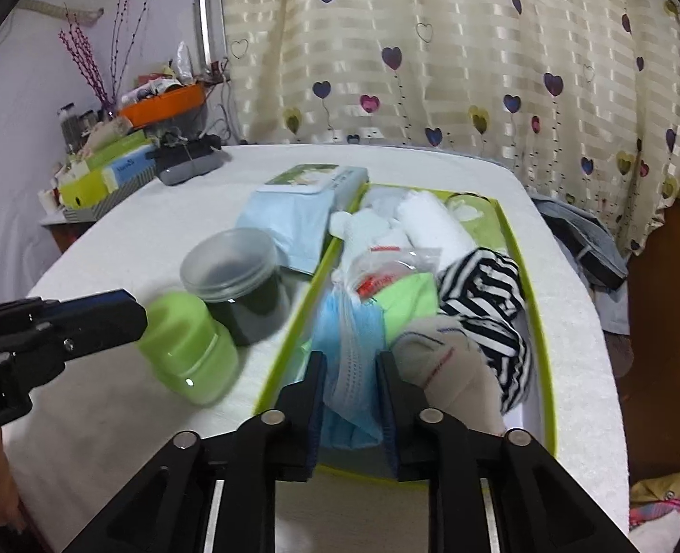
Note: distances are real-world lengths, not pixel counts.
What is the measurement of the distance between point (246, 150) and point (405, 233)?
20.15 inches

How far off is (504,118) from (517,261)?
567 mm

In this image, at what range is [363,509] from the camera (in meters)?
0.113

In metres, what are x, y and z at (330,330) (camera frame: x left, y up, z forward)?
(0.004, -0.026, 0.136)

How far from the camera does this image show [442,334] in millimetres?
128

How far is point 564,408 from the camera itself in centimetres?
13.4

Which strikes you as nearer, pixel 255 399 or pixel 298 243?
pixel 255 399

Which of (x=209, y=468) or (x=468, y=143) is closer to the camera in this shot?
(x=209, y=468)

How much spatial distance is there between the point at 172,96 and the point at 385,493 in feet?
3.148

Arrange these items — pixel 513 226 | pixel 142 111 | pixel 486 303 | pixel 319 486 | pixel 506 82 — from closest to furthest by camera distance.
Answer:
pixel 319 486, pixel 486 303, pixel 513 226, pixel 506 82, pixel 142 111

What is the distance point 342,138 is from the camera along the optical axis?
0.693m

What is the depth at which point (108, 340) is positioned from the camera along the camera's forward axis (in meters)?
0.094

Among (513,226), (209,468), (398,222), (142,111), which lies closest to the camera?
(209,468)

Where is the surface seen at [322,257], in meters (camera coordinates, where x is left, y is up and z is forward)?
(0.013, 0.015, 0.218)

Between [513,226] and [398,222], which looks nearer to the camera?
[398,222]

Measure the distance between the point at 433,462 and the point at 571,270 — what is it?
28.6 centimetres

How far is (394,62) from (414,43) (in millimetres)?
91

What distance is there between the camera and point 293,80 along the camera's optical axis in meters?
0.603

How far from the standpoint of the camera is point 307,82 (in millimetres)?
600

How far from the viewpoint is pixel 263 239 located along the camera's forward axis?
19.5 cm

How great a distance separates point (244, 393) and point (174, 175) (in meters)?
0.485

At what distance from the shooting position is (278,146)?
0.574 metres

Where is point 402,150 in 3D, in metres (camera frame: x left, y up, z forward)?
(-0.116, 0.238, 0.506)
